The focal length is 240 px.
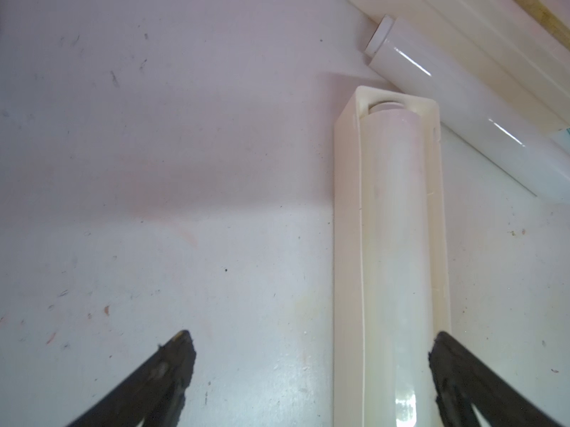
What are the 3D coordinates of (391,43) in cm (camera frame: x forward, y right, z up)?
(23.6, 11.2, 16.7)

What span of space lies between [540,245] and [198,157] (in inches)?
17.56

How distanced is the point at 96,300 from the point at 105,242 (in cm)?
4.5

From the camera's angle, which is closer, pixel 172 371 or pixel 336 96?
pixel 172 371

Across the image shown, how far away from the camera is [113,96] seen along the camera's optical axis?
9.41 inches

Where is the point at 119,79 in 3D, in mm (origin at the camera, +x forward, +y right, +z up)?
(242, -156, 120)

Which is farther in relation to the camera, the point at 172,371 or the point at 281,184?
the point at 281,184

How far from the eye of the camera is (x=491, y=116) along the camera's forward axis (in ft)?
0.83

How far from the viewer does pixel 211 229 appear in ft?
0.77

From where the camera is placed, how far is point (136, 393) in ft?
0.23

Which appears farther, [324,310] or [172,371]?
[324,310]

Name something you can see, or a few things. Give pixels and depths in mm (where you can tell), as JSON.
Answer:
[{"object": "open dispenser", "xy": [346, 259]}, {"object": "closed dispenser", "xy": [513, 56], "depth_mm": 248}]

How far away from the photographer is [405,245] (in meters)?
0.19

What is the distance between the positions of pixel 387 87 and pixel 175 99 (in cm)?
24.3

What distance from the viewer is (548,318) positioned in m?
0.28

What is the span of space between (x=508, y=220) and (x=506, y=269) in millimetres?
62

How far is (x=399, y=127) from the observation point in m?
0.20

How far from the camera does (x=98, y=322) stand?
0.708ft
